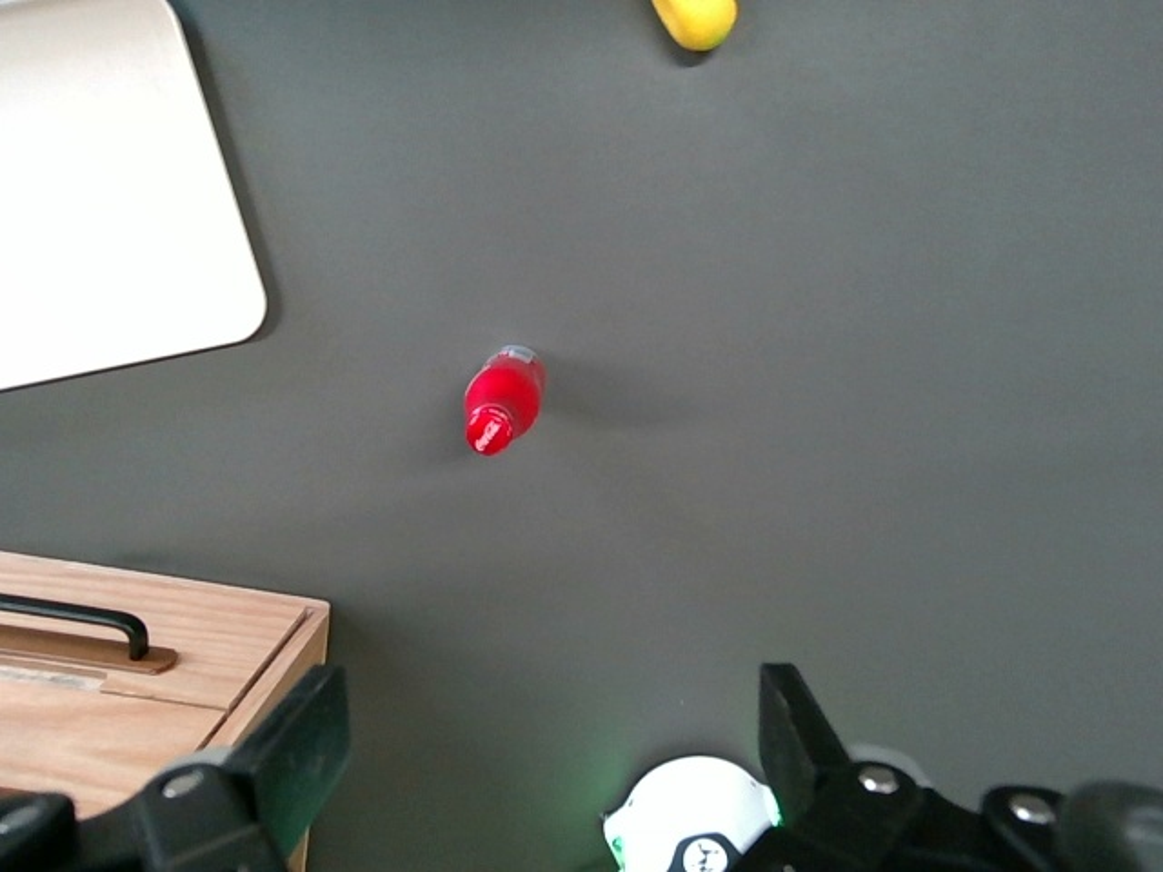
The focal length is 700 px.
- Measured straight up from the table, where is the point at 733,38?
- Roughly 0.0 cm.
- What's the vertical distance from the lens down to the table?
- Roughly 57.8 cm.
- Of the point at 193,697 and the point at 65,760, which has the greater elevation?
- The point at 65,760.
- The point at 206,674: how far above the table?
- Roughly 10.8 cm.
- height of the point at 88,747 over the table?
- Roughly 18.2 cm.
